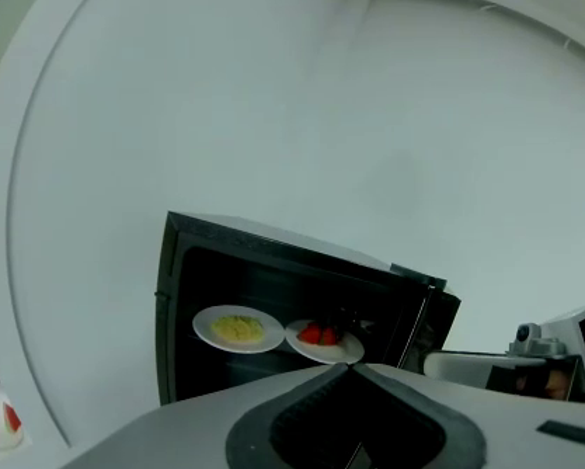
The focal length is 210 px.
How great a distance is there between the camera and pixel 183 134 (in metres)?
0.613

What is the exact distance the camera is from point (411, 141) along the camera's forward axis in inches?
32.30

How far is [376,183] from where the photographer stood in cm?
87.8

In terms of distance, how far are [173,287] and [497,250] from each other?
1.077 metres

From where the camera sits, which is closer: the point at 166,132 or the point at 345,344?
the point at 345,344

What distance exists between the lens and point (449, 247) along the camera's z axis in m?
0.727

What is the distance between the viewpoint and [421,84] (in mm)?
809

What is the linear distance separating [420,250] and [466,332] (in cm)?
43.9

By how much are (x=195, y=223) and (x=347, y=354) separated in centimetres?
31.5

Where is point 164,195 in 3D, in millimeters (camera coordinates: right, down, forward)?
(-379, -118, 617)

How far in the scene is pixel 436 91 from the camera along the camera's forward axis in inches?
30.57

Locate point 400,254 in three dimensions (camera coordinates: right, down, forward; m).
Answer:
(0.456, 0.081, 0.817)

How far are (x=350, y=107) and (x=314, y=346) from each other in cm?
104.7

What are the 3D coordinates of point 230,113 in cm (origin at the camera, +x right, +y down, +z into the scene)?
(-23.0, -42.5, 72.3)

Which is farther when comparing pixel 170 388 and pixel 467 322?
pixel 467 322

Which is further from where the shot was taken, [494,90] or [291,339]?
[494,90]

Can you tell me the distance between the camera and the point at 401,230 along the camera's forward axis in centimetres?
82.0

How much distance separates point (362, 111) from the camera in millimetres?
921

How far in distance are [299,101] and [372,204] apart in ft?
2.052

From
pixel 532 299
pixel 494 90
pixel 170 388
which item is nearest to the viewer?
pixel 170 388

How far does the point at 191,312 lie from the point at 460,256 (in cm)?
94.3

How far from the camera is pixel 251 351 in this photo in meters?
0.295

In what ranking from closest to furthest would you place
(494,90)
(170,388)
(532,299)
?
(170,388) < (532,299) < (494,90)
